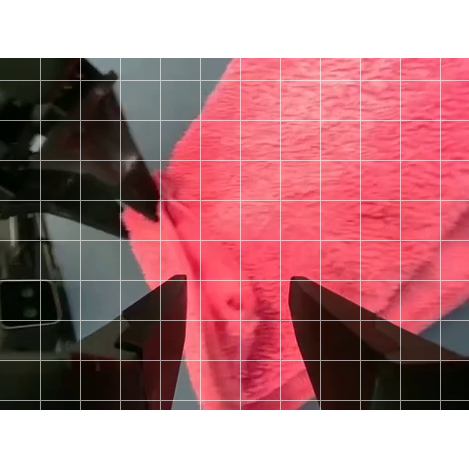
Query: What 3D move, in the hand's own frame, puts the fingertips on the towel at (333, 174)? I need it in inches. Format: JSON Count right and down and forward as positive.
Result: {"right_in": 1.7, "down_in": -1.3, "forward_in": 1.5}
